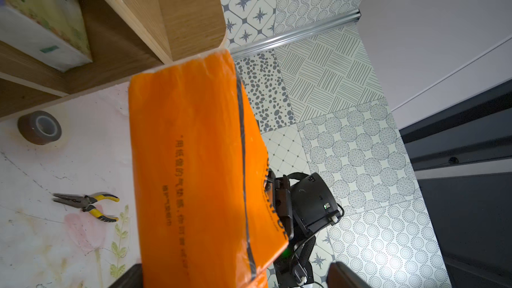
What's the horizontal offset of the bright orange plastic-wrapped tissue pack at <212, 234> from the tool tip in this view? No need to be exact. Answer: 1 cm left
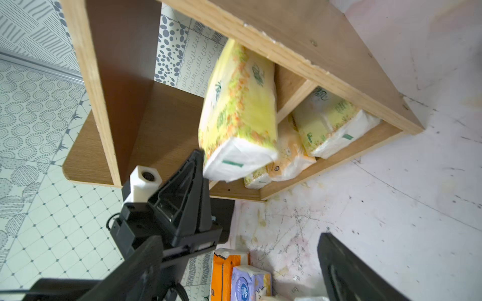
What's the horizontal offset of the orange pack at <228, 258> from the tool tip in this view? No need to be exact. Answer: 3 cm left
